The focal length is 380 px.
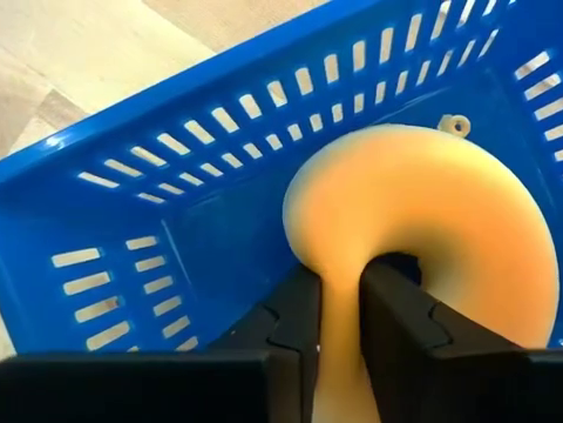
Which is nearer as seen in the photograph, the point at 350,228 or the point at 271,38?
the point at 271,38

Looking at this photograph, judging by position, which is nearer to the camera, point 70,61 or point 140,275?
point 140,275

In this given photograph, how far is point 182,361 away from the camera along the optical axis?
1.39 inches

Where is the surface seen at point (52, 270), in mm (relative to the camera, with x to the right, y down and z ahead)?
(-53, 14, 93)

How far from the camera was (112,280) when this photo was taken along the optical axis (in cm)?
10.6

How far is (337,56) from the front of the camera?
0.083m

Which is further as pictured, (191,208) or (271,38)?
(191,208)

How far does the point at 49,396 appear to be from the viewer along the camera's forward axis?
0.037 meters

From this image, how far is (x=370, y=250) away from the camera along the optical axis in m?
0.096

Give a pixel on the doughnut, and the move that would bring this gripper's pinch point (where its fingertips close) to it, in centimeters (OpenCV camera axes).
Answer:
(428, 223), offset (2.0, -1.5, -1.2)

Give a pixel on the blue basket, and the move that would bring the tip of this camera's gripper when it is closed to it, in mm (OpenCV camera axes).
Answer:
(160, 176), offset (-52, -28, 0)

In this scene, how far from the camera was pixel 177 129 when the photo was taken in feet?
0.284

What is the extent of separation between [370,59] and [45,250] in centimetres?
8.9

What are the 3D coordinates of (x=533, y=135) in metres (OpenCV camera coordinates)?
(0.081, -0.024, 0.117)

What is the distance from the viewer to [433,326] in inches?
2.48

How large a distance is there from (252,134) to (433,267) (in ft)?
0.201

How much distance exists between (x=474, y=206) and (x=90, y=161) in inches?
3.58

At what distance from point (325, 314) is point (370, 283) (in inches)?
0.55

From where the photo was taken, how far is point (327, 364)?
0.291ft
